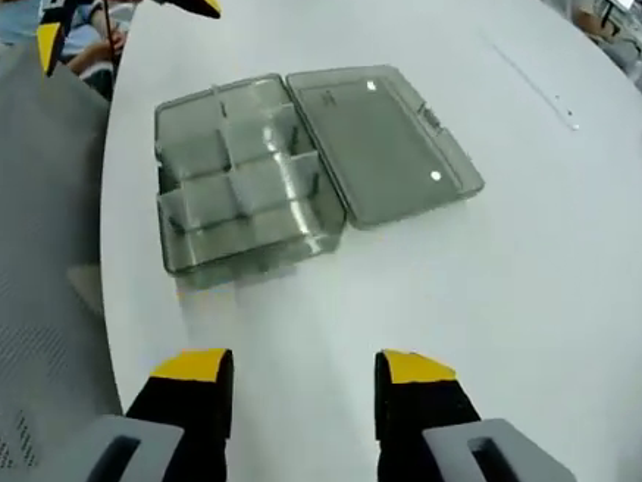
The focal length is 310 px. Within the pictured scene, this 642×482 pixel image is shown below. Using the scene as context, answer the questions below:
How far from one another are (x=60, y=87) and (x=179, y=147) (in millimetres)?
205

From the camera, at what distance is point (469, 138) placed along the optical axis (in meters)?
0.282

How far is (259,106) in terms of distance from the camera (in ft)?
0.872

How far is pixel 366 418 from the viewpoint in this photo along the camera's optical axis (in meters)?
0.180

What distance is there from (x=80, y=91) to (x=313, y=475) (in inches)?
17.38

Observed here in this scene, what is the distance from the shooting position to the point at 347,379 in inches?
7.49

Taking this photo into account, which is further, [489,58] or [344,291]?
[489,58]

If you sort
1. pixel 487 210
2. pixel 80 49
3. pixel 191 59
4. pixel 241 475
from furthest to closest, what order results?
pixel 80 49 > pixel 191 59 > pixel 487 210 > pixel 241 475

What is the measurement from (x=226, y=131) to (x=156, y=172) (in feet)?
0.287

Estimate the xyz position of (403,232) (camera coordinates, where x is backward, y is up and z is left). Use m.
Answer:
(-0.237, 0.006, -0.064)

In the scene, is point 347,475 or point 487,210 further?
point 487,210

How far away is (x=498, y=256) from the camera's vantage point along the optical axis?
0.229 m

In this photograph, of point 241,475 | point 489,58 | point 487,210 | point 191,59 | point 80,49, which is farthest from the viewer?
point 80,49

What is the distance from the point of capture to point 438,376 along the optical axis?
86 millimetres

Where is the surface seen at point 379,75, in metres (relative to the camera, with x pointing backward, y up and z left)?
(-0.275, 0.163, -0.061)

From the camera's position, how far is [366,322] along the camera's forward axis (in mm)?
207

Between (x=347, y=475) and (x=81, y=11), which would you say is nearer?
(x=347, y=475)

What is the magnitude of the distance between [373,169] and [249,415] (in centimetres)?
19.6

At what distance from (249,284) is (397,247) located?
4.44 inches

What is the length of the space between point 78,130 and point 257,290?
0.905ft

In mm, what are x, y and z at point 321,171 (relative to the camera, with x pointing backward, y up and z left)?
(-214, 49, 0)

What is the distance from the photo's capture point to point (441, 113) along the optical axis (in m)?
0.295

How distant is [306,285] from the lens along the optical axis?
0.217m
